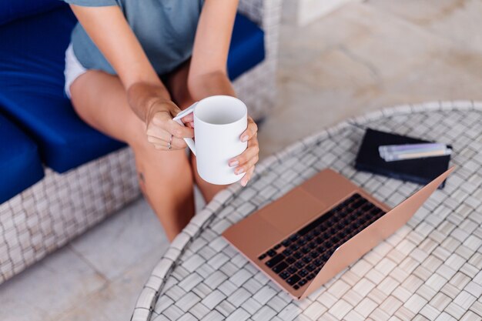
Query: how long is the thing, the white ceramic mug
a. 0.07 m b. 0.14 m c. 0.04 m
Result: b. 0.14 m
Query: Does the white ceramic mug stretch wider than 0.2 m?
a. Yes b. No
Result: b. No
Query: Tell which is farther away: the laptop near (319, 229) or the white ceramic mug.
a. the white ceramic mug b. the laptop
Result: b. the laptop
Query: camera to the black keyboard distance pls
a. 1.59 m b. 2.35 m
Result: a. 1.59 m
